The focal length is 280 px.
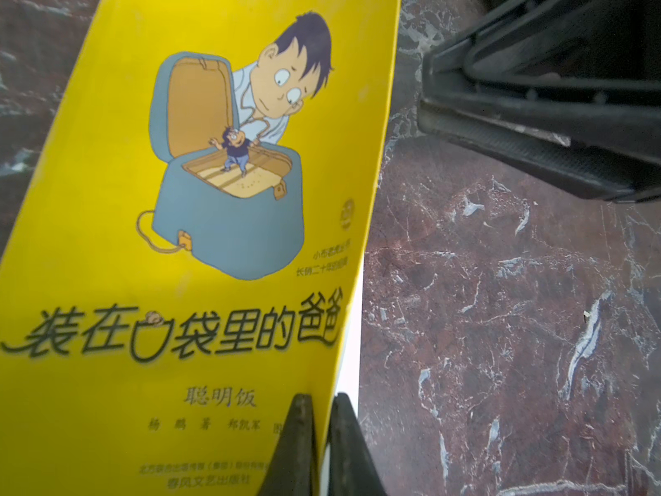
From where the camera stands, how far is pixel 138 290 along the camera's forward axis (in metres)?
0.107

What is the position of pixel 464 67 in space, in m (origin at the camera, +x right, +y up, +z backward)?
(0.044, 0.056, -0.094)

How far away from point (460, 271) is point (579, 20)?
5.19 inches

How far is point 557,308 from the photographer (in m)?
0.239

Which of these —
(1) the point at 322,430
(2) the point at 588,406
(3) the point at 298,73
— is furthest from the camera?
(2) the point at 588,406

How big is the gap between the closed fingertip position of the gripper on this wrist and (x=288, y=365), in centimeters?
1.6

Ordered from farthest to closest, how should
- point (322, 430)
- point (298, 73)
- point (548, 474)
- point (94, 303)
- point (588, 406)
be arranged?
point (588, 406)
point (548, 474)
point (298, 73)
point (94, 303)
point (322, 430)

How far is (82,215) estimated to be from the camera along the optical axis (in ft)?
0.347

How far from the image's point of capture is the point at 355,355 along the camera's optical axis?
15.1 cm

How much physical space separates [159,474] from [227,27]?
184 millimetres

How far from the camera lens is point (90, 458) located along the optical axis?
8.9 cm

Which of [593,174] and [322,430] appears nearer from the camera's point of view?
[322,430]

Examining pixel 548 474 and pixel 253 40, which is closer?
pixel 253 40

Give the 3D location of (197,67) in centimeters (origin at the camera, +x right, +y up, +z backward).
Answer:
(-6.6, 8.3, -13.4)

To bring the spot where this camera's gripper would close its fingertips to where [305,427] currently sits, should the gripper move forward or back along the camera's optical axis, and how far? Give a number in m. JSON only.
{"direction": "back", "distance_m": 0.019}

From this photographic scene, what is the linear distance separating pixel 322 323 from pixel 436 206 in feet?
0.457

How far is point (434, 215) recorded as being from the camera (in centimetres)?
19.9

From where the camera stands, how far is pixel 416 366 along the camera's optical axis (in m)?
0.167

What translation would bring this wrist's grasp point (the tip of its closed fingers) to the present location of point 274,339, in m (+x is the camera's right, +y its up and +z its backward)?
(-0.017, 0.018, -0.009)

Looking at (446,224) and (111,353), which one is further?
(446,224)

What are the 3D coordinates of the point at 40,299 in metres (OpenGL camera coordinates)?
(-0.106, -0.017, -0.096)

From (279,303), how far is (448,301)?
0.127 meters

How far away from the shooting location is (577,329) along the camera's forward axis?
9.67 inches

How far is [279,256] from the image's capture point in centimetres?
11.7

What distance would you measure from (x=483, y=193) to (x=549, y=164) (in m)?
0.124

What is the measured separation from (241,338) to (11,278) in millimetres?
84

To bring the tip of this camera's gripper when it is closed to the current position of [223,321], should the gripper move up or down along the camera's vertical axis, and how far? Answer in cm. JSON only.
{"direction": "up", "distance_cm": 2.3}
